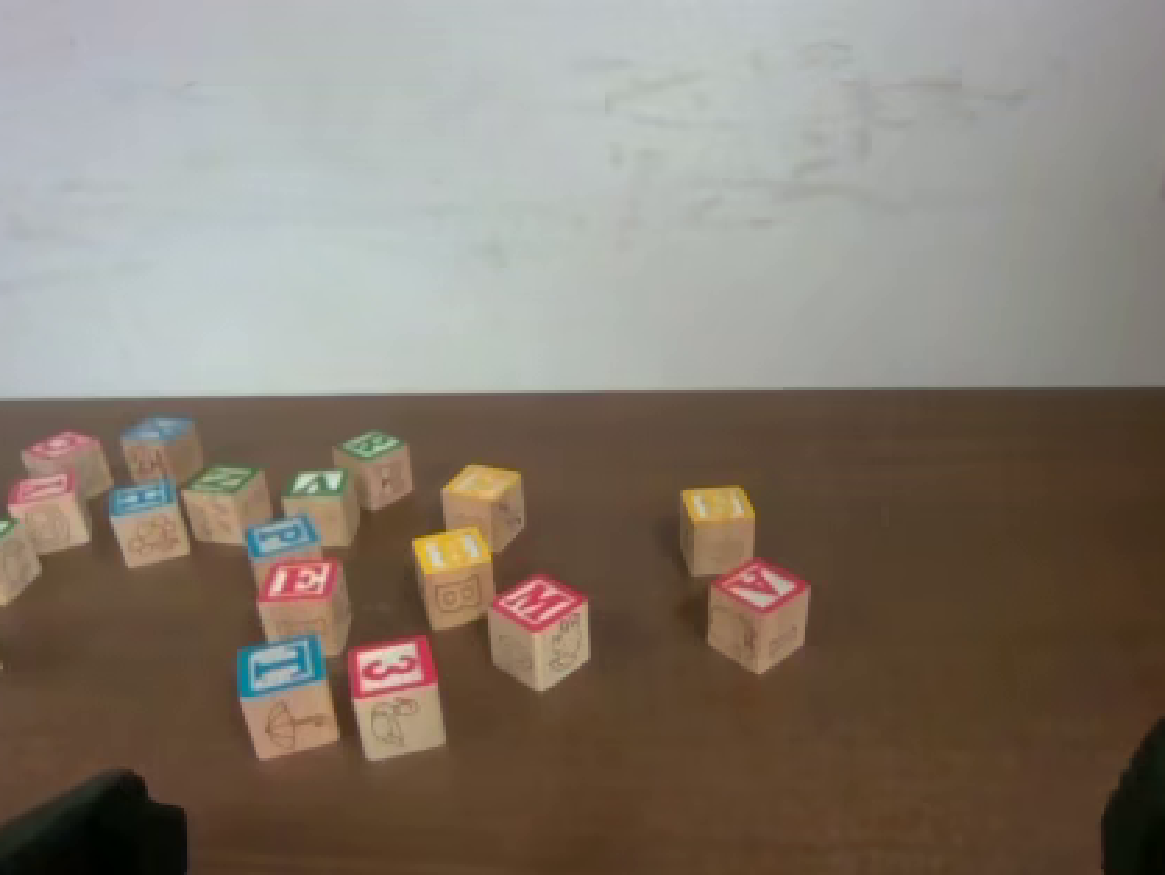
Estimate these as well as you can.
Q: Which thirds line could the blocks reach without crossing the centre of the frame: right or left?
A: left
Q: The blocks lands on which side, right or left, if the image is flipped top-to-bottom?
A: left
